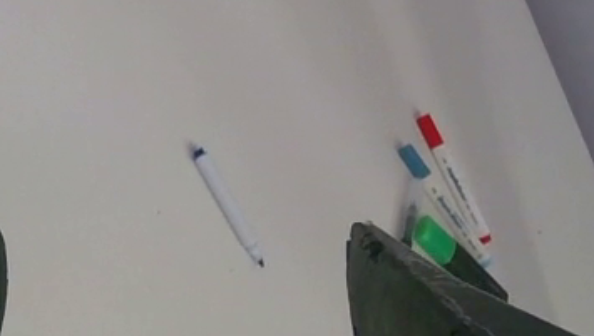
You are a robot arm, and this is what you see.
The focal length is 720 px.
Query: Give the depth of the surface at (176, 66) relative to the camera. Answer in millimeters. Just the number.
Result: 496
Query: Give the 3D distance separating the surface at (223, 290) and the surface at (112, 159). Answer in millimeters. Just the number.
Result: 107
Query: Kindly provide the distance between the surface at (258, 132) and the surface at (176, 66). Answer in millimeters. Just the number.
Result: 77
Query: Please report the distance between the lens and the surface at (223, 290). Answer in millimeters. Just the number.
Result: 452
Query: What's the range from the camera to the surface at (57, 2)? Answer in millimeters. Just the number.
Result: 449
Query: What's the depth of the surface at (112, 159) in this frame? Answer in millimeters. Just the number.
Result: 433
